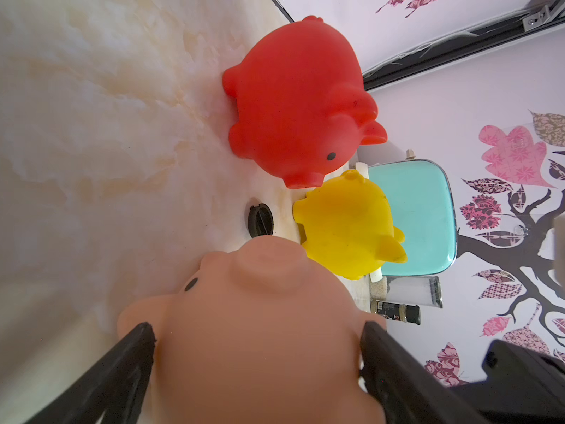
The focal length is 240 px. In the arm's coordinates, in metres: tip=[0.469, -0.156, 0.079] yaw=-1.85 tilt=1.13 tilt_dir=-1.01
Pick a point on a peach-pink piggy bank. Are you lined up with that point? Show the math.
Peach-pink piggy bank: at (261, 280)
Spot straight below the gripper: (254, 337)
Error right in the image: about -0.002 m
Error up in the image: about 0.020 m
Image right, in the arm's axes = (cos(yaw), sin(yaw)) = (cos(-1.85), sin(-1.85)) = (-0.276, -0.961)
Image up, in the arm's axes = (-sin(yaw), cos(yaw)) = (0.961, -0.276)
Move = error right * image right + error up * image up = -0.002 * (-0.276, -0.961) + 0.020 * (0.961, -0.276) = (0.020, -0.004) m
New position = tip + move = (0.469, -0.156) + (0.020, -0.004) = (0.489, -0.160) m
Length of the move = sqrt(0.020^2 + (-0.004)^2) = 0.02040 m
Lined up (within 0.02 m)? 0.02040 >= 0.02, so no
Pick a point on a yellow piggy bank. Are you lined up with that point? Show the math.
Yellow piggy bank: at (345, 227)
Spot straight below the gripper: (254, 337)
Error right in the image: about 0.180 m
Error up in the image: about 0.067 m
Image right, in the arm's axes = (cos(yaw), sin(yaw)) = (cos(-1.85), sin(-1.85)) = (-0.276, -0.961)
Image up, in the arm's axes = (-sin(yaw), cos(yaw)) = (0.961, -0.276)
Move = error right * image right + error up * image up = 0.180 * (-0.276, -0.961) + 0.067 * (0.961, -0.276) = (0.015, -0.191) m
New position = tip + move = (0.469, -0.156) + (0.015, -0.191) = (0.484, -0.347) m
Length of the move = sqrt(0.015^2 + (-0.191)^2) = 0.192 m
Lined up (within 0.02 m)? 0.192 >= 0.02, so no
